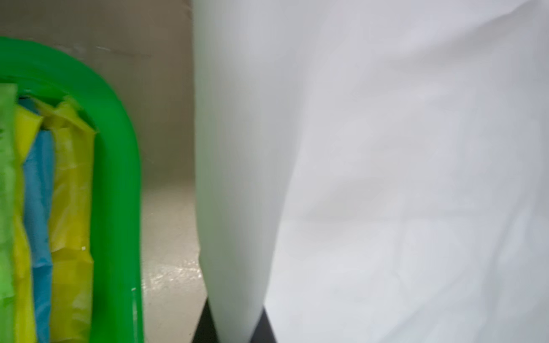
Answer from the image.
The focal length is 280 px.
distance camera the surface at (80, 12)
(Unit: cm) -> About 20.1 cm.
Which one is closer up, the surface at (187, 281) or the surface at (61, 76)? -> The surface at (61, 76).
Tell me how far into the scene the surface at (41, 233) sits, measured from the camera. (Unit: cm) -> About 17.1 cm.
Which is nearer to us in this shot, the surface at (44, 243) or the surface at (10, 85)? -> The surface at (10, 85).
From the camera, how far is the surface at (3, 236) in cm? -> About 14.5 cm.
